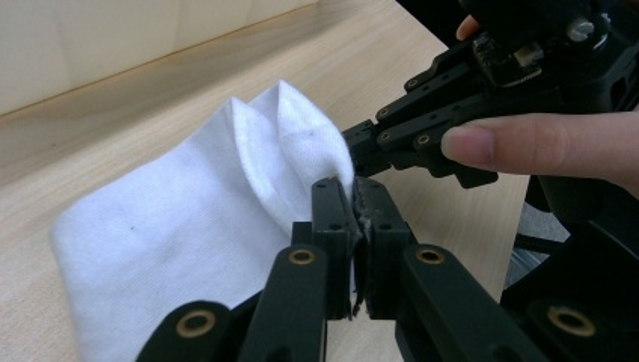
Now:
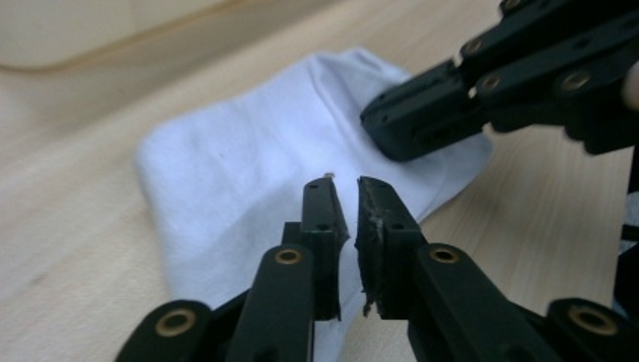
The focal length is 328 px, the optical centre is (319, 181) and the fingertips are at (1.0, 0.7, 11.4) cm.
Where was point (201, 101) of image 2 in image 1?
[136, 155]
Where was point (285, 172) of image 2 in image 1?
[206, 231]
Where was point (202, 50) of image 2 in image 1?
[140, 102]
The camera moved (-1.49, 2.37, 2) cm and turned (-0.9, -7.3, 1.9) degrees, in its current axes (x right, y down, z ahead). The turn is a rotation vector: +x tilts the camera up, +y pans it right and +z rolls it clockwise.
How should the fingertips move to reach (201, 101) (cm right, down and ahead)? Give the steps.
Match in image 1: (136, 155)
Lens distortion: small
With the camera's turn undone = (136, 155) rotated by (0.9, 7.3, -1.9) degrees = (186, 157)
Shift in y = 157 - 101 = 56 px
Pixels from centre = 157 - 181 = -24 px
Depth = (focal length × move down - pixels from centre × move ahead) / shift = (328 × 2.37 - (-24) × 2) / 56 = (777.36 - (-48)) / 56 = 825.36 / 56 = 14.7 cm
Right of the camera = (x - centre x) × depth / focal length = (201 - 319) × 14.7 / 328 = -5.3 cm
Down from the camera = (y - centre y) × depth / focal length = (101 - 181) × 14.7 / 328 = -3.6 cm
From the fingertips = (right, down, depth) - fingertips = (-5.3, -3.6, 14.7) - (1.0, 0.7, 11.4) = (-6.3, -4.3, 3.3) cm
Between the fingers? no
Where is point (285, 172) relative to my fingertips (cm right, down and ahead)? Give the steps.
Match in image 1: (206, 231)
Lens distortion: small
With the camera's turn undone = (206, 231) rotated by (0.9, 7.3, -1.9) degrees = (253, 227)
Shift in y = 227 - 172 = 55 px
Pixels from centre = 227 - 181 = 46 px
Depth = (focal length × move down - pixels from centre × move ahead) / shift = (328 × 2.37 - 46 × 2) / 55 = (777.36 - 92) / 55 = 685.36 / 55 = 12.5 cm
Right of the camera = (x - centre x) × depth / focal length = (285 - 319) × 12.5 / 328 = -1.3 cm
Down from the camera = (y - centre y) × depth / focal length = (172 - 181) × 12.5 / 328 = -0.3 cm
From the fingertips = (right, down, depth) - fingertips = (-1.3, -0.3, 12.5) - (1.0, 0.7, 11.4) = (-2.3, -1.0, 1.1) cm
Between the fingers? maybe
